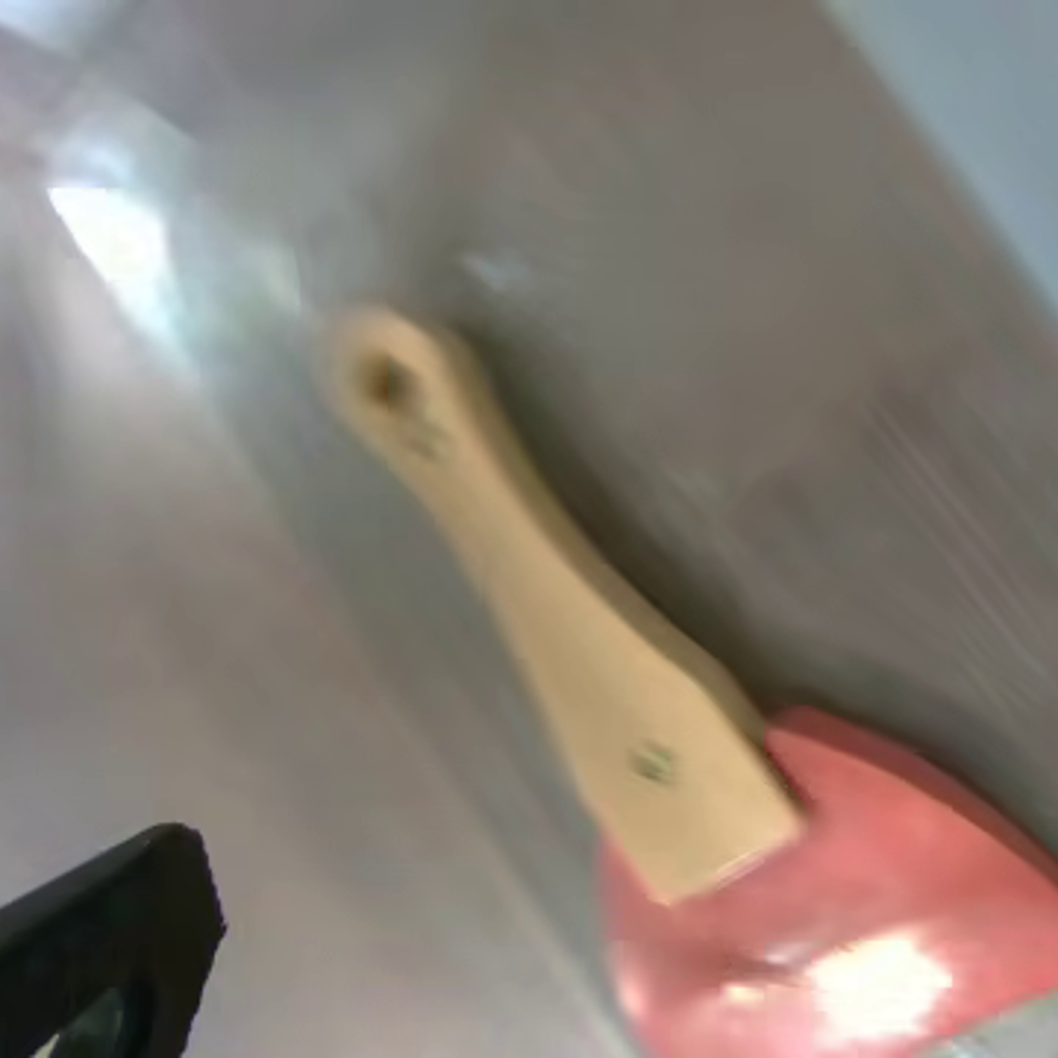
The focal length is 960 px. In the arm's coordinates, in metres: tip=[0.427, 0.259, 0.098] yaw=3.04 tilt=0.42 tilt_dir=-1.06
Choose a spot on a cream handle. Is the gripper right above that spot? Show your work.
Cream handle: at (653, 721)
Going straight down, the gripper lands at: (789, 657)
Offset right in the image ≈ -0.021 m
Offset up in the image ≈ -0.008 m
Image right, in the arm's axes = (cos(yaw), sin(yaw)) = (cos(3.04), sin(3.04)) = (-0.995, 0.101)
Image up, in the arm's axes = (-sin(yaw), cos(yaw)) = (-0.101, -0.995)
Move = offset right × image right + offset up × image up = -0.021 × (-0.995, 0.101) + (-0.008) × (-0.101, -0.995) = (0.022, 0.006) m
Goal = tip + move = (0.427, 0.259) + (0.022, 0.006) = (0.449, 0.265) m
Length of the move = √(0.022² + 0.006²) = 0.023 m
Lined up (within 0.02 m)? 0.023 ≥ 0.02, so no
